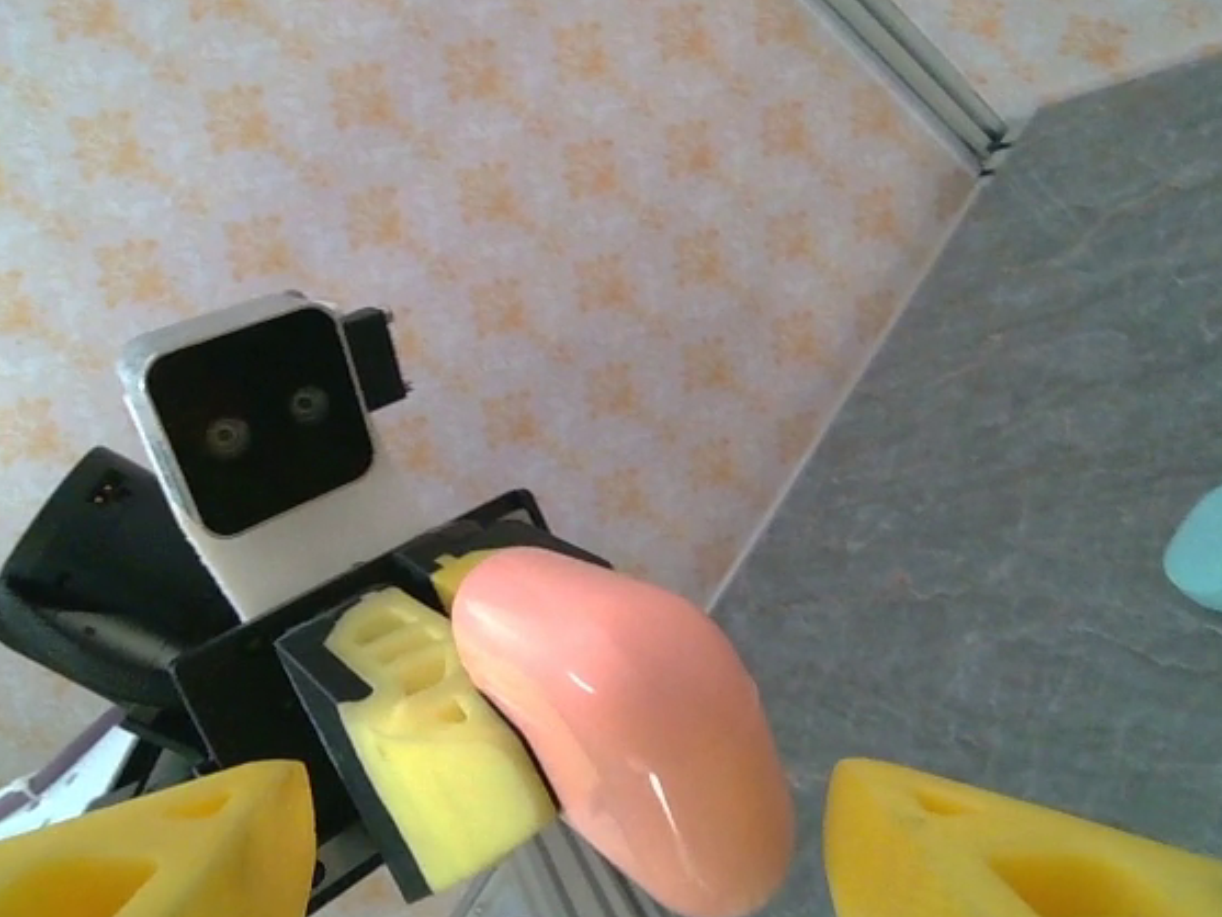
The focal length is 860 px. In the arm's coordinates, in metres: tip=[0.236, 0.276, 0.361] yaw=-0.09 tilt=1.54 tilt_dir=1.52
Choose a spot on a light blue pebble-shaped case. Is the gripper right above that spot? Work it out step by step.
Light blue pebble-shaped case: at (1212, 551)
Going straight down, the gripper lands at: (683, 863)
Gap right in the image ≈ 0.074 m
Gap up in the image ≈ 0.254 m
Image right, in the arm's axes = (cos(yaw), sin(yaw)) = (cos(-0.09), sin(-0.09)) = (0.996, -0.090)
Image up, in the arm's axes = (-sin(yaw), cos(yaw)) = (0.090, 0.996)
Move = gap right * image right + gap up * image up = 0.074 * (0.996, -0.090) + 0.254 * (0.090, 0.996) = (0.097, 0.246) m
New position = tip + move = (0.236, 0.276) + (0.097, 0.246) = (0.333, 0.522) m
Distance to move = sqrt(0.097^2 + 0.246^2) = 0.264 m
Lined up (within 0.02 m)? 0.264 >= 0.02, so no
